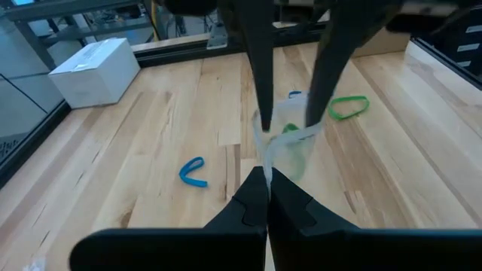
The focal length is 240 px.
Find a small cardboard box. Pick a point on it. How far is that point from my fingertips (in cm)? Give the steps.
Where the fingertips would meet: pixel (265, 180), depth: about 11.0 cm
Small cardboard box: pixel (93, 78), depth: about 46.0 cm
Forward = object depth - fingertip depth = 46.0 - 11.0 = 35.0 cm
Right of the fingertips: about -29.5 cm
Down from the fingertips: about -13.2 cm
Straight-line distance = sqrt(forward^2 + right^2 + down^2) = sqrt(35.0^2 + (-29.5)^2 + (-13.2)^2) = 47.6 cm
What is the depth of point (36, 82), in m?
2.650
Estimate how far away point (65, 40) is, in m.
2.568
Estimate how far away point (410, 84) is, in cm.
39.5
